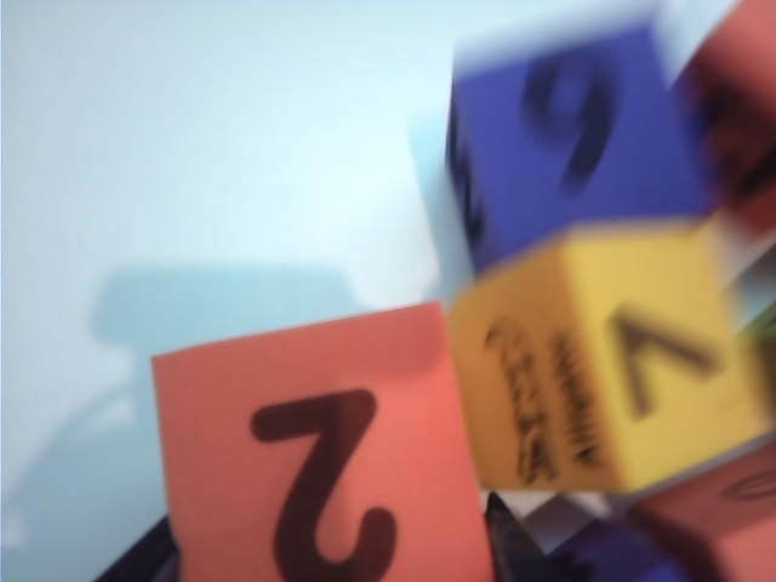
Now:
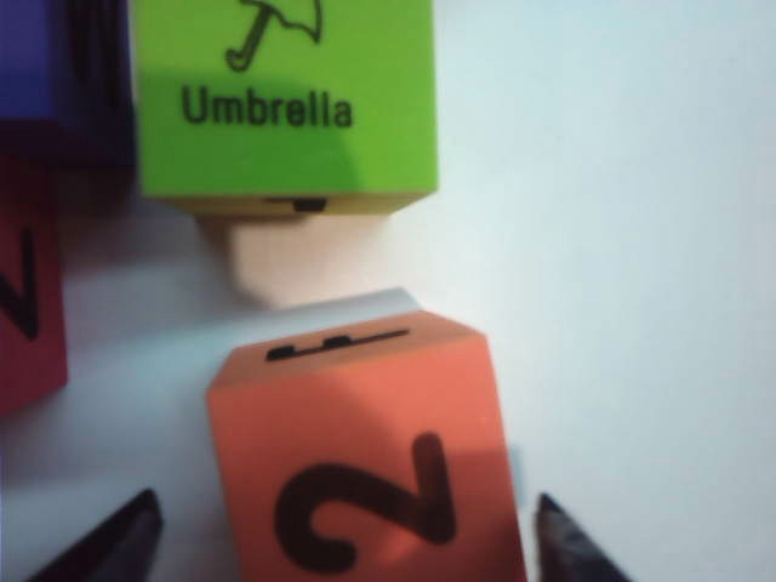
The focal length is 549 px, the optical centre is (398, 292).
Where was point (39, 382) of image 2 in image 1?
out of view
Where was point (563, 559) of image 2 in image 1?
on the gripper
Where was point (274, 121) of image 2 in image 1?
out of view
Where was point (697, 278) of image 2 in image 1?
out of view
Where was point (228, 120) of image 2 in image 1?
out of view
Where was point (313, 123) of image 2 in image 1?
out of view
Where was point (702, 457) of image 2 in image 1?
out of view
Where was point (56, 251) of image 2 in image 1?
out of view
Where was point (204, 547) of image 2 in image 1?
out of view
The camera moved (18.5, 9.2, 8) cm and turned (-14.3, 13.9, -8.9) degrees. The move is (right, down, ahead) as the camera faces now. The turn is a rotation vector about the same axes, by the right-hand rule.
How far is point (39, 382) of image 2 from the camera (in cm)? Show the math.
Match in image 1: out of view, so can't triangulate
Depth: about 11.8 cm
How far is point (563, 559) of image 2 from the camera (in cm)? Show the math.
Match in image 1: it moves with the camera, so can't triangulate
Depth: about 8.3 cm
